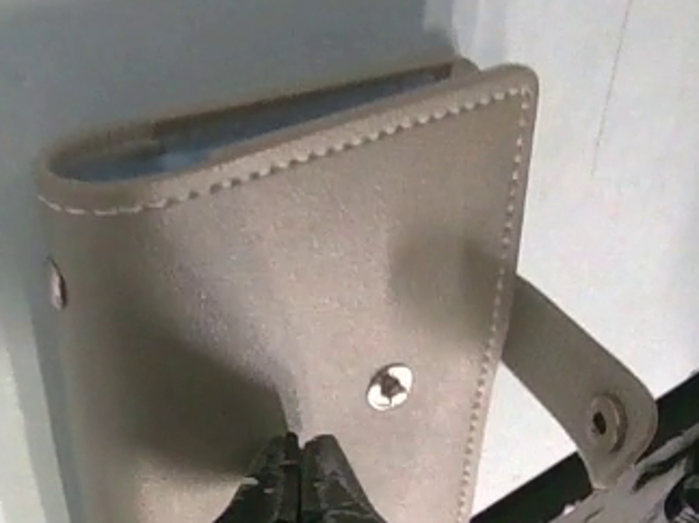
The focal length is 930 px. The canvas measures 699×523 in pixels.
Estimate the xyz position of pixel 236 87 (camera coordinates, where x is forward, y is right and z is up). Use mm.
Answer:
(130, -16, 24)

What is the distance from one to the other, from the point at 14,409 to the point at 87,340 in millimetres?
23

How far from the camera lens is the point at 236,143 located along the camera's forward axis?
0.127 m

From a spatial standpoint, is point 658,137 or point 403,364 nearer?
point 403,364

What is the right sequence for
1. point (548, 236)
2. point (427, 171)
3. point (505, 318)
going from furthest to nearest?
point (548, 236), point (505, 318), point (427, 171)

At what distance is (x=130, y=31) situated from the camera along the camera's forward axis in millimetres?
116

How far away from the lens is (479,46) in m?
0.156

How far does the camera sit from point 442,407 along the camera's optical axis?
0.170 meters

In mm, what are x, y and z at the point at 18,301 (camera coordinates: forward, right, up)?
(124, -45, -5)

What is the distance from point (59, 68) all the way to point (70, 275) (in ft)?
0.082

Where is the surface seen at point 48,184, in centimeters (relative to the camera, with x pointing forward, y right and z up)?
(10.9, -3.5, 0.9)

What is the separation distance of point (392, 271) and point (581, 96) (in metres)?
0.060

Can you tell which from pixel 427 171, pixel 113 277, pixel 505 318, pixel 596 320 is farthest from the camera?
pixel 596 320

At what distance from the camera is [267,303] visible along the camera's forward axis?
0.429ft

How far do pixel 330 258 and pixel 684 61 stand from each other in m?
0.101

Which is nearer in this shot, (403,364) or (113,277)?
(113,277)

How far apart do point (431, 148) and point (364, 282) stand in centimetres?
2.2

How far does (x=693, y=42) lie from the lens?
19.4 centimetres

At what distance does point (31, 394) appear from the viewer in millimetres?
133

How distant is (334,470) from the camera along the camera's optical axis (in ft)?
0.410

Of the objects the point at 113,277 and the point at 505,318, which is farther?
the point at 505,318

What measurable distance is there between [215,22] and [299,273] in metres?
0.035

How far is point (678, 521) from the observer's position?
312 millimetres
